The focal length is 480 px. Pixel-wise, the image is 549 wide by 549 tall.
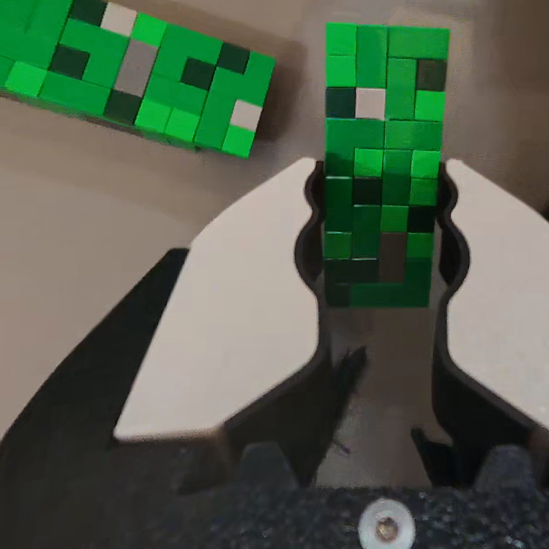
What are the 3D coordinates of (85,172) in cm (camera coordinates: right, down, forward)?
(-5.5, -3.3, 15.7)

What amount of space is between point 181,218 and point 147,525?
112 mm

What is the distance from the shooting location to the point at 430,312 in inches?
6.74

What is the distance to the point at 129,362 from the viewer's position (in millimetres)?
81

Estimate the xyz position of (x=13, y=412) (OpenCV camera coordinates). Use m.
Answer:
(-0.069, 0.036, 0.161)

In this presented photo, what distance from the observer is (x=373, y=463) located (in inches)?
6.81

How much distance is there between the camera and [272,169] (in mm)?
162

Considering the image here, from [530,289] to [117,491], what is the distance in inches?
2.64

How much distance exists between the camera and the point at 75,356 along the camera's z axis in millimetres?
84

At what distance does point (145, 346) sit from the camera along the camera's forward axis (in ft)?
0.27

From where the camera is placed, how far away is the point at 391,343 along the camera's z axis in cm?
17.1

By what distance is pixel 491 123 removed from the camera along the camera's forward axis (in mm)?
168

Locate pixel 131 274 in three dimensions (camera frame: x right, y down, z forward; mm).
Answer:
(-41, -2, 161)

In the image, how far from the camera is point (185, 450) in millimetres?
69
